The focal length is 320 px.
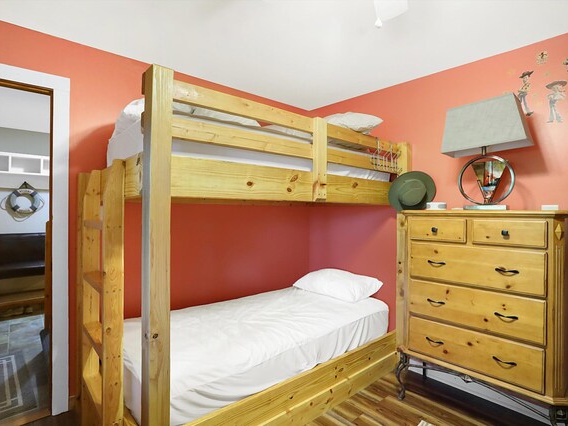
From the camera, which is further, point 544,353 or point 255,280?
point 255,280

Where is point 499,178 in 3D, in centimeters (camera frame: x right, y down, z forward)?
(137, -22, 204)

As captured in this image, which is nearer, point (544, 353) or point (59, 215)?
point (544, 353)

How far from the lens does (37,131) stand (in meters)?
4.02

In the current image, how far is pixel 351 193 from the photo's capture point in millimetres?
2126

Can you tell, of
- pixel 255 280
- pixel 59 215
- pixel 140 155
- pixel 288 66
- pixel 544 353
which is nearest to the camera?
pixel 140 155

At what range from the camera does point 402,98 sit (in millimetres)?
2631

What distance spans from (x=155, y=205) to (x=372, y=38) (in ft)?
5.49

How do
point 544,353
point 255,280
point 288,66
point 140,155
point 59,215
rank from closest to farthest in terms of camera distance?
1. point 140,155
2. point 544,353
3. point 59,215
4. point 288,66
5. point 255,280

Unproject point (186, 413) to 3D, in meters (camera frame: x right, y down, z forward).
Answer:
(-0.43, 0.88, 1.38)

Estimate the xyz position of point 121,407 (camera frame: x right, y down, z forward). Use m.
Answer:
(-0.74, 0.88, 1.42)

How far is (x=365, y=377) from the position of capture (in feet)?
7.27

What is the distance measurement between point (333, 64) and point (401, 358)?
2150 millimetres

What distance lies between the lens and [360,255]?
9.60ft

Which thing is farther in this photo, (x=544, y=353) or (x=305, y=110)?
(x=305, y=110)

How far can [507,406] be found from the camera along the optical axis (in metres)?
2.06

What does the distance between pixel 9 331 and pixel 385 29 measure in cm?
435

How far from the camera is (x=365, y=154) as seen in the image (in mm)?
2272

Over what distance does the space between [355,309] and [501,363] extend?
93 centimetres

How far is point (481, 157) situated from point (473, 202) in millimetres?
295

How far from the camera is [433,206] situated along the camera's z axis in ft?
7.14

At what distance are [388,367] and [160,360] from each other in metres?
1.85

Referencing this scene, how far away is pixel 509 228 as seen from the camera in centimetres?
171
